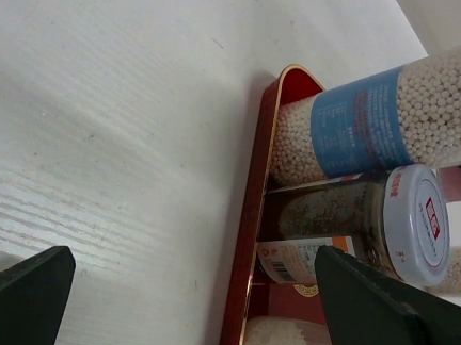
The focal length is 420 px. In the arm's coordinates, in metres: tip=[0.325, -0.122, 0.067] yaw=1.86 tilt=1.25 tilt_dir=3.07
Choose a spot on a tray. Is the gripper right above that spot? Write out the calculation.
Tray: at (297, 88)
Going straight down, the gripper lands at: (108, 264)
Error right in the image ~ 0.137 m
Error up in the image ~ 0.132 m
Image right, in the arm's axes = (cos(yaw), sin(yaw)) = (cos(1.86), sin(1.86)) = (-0.285, 0.958)
Image up, in the arm's axes = (-sin(yaw), cos(yaw)) = (-0.958, -0.285)
Move = error right * image right + error up * image up = 0.137 * (-0.285, 0.958) + 0.132 * (-0.958, -0.285) = (-0.166, 0.094) m
Target = tip + move = (0.325, -0.122) + (-0.166, 0.094) = (0.159, -0.028) m
Distance to move = sqrt((-0.166)**2 + 0.094**2) = 0.191 m
Lined up (within 0.02 m)? 0.191 >= 0.02, so no
